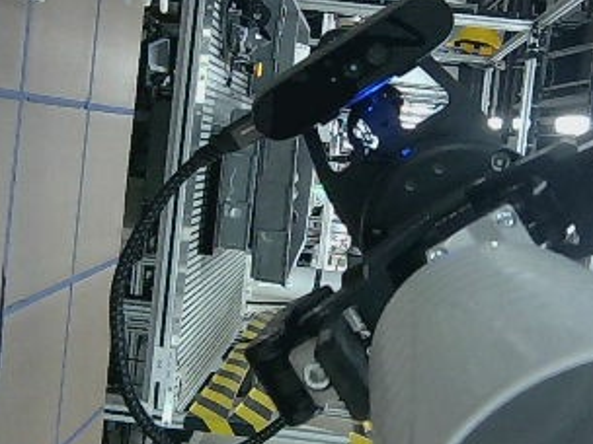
Is the spot at pixel x=426, y=285 at a shallower depth than the spot at pixel x=471, y=345? Answer yes or no.
Answer: No.
What is the depth value of the spot at pixel x=352, y=152? Roughly is fine.
Answer: ~349 mm.
What's the distance from my viewpoint to the spot at pixel x=277, y=339? Roughly is fine.
Answer: ~340 mm.
